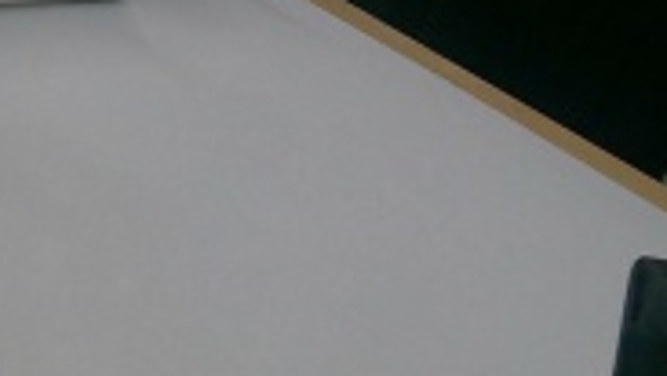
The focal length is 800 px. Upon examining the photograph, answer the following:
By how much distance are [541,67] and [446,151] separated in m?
1.52

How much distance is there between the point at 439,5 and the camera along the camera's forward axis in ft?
5.43

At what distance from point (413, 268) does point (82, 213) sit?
0.13 m

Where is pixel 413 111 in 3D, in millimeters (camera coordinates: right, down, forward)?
(43, -42, 462)

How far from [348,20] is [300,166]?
272mm

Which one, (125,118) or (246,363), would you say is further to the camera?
(125,118)

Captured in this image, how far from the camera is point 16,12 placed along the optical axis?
1.266ft

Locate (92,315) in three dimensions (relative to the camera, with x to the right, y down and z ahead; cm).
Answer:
(-7.3, 3.9, 23.3)

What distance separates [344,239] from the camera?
0.32 m

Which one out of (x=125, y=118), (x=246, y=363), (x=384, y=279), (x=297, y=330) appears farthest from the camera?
(x=125, y=118)

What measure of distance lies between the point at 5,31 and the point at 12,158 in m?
0.11

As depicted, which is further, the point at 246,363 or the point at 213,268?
the point at 213,268

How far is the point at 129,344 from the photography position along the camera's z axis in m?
0.23

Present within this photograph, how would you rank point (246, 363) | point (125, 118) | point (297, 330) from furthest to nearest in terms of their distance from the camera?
point (125, 118), point (297, 330), point (246, 363)

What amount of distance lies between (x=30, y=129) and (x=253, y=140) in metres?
0.10

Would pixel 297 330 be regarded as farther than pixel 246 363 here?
Yes

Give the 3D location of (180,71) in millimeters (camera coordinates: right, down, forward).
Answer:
(-78, -58, 397)

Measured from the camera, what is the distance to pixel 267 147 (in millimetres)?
362

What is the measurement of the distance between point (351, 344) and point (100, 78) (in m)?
0.18

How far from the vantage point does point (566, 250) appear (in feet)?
1.26

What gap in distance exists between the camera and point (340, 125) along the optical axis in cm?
40.9

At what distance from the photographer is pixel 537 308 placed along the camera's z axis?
332 mm

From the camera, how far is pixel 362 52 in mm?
512
